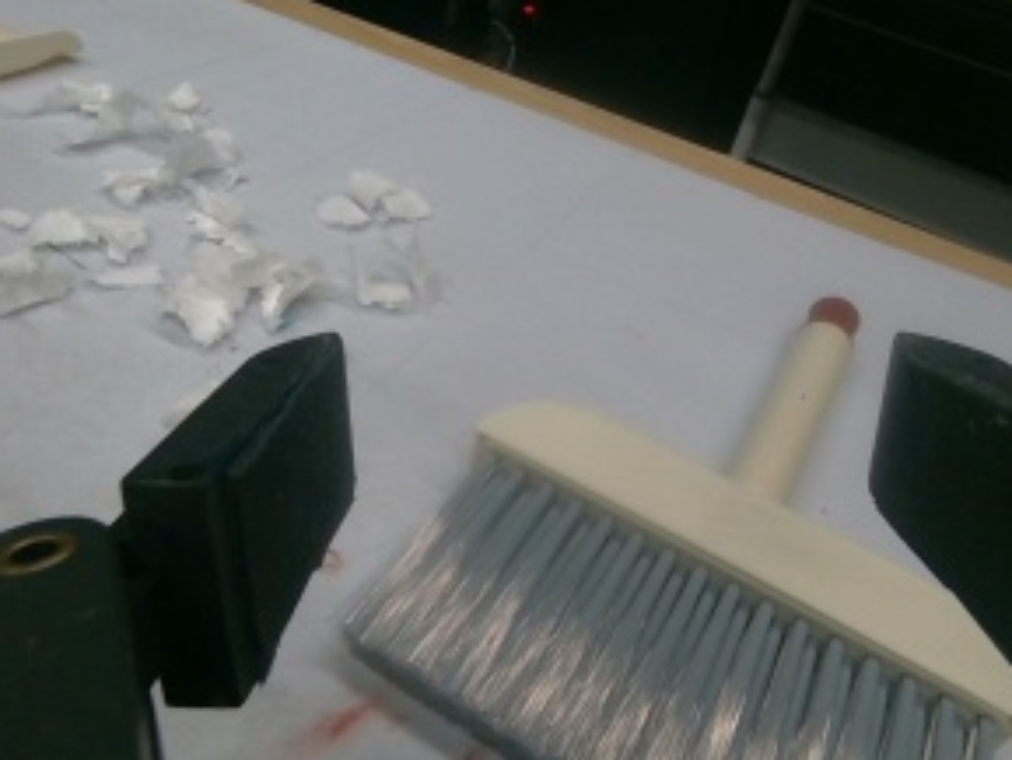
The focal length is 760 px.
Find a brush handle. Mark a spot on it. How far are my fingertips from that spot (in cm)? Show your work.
Where the fingertips would meet: at (612, 401), depth ≈ 11.2 cm
Brush handle: at (772, 453), depth ≈ 26.8 cm
Ahead = object depth − fingertip depth = 26.8 − 11.2 = 15.6 cm
Right of the fingertips ≈ 6.9 cm
Down from the fingertips ≈ 2.8 cm
Distance = √(ahead² + right² + down²) = √(15.6² + 6.9² + 2.8²) = 17.3 cm
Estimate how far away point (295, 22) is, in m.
0.523
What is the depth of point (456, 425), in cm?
25.6
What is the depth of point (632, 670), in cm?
18.5
